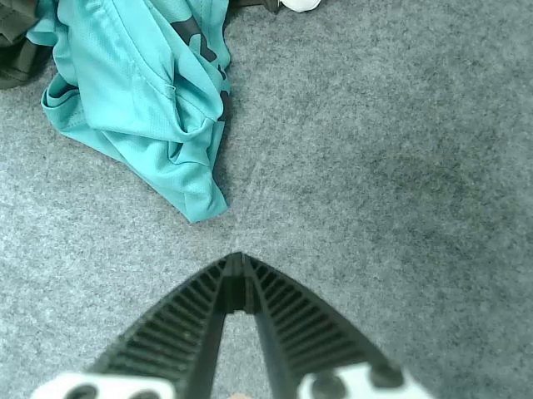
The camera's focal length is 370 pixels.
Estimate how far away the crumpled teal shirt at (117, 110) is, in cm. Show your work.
Actual span ~ 11.9 cm
Edges: (45, 110), (223, 110)
Span in pixels = 223 - 45 = 178 px
Depth = focal length * actual span / span in pixels = 370 * 11.9 / 178 = 24.7 cm
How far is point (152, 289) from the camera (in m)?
0.274
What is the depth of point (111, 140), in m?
0.250
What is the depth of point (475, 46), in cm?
26.4
